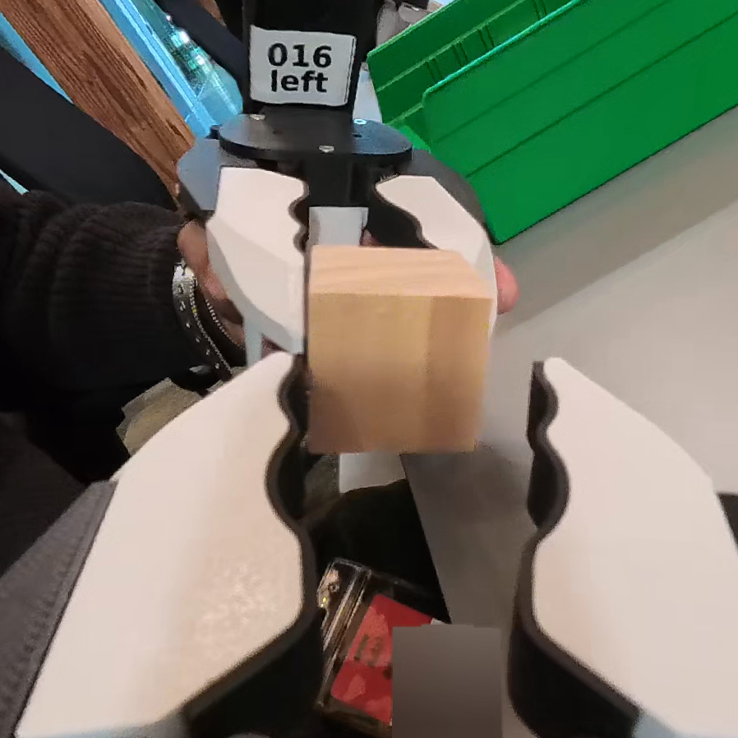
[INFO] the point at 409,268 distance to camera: 0.151 m
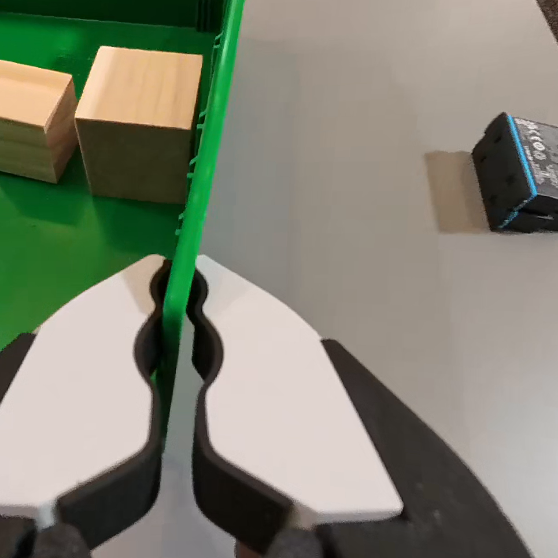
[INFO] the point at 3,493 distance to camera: 0.058 m
